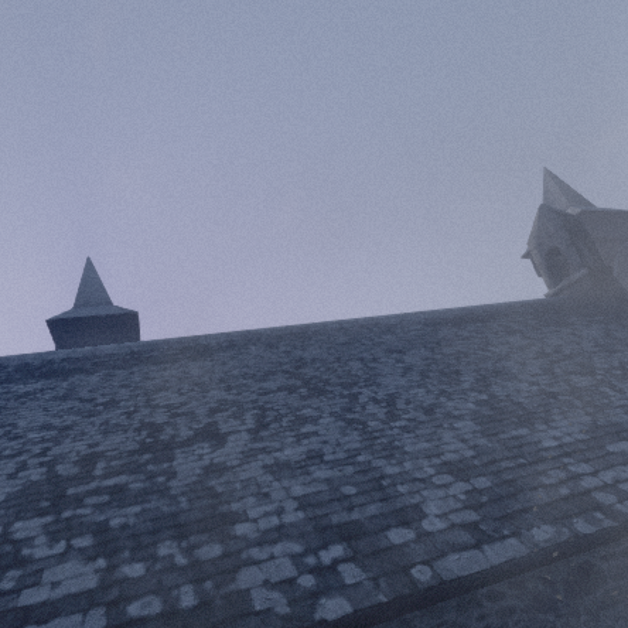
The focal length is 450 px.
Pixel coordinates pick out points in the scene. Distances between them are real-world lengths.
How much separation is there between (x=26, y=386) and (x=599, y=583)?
10900 millimetres

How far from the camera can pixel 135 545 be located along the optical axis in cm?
511

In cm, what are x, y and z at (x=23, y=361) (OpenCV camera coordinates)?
(-712, 120, 1044)

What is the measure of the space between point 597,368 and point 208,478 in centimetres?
960

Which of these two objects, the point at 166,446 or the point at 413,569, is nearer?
the point at 413,569

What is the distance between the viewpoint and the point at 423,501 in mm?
6247

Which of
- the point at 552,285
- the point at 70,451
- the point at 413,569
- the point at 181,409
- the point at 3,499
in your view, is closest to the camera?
the point at 413,569

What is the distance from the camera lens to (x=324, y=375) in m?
10.3

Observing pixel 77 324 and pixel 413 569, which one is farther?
pixel 77 324

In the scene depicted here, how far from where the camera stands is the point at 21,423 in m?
7.91

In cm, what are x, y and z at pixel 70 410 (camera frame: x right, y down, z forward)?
(-485, 195, 844)

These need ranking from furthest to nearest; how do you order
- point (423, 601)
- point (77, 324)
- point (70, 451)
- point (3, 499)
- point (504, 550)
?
1. point (77, 324)
2. point (70, 451)
3. point (3, 499)
4. point (504, 550)
5. point (423, 601)

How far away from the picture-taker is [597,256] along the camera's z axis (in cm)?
1827

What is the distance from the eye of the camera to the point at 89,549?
4.99m

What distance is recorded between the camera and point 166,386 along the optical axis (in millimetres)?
9608

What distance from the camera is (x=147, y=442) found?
7.38 m

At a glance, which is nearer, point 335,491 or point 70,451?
point 335,491

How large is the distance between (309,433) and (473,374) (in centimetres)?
466

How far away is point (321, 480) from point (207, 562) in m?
2.14

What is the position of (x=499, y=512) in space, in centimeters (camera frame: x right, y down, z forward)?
(252, 275, 613)

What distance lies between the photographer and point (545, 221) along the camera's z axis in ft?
63.2

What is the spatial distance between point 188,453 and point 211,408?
163 centimetres

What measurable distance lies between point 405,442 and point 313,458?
1.69m
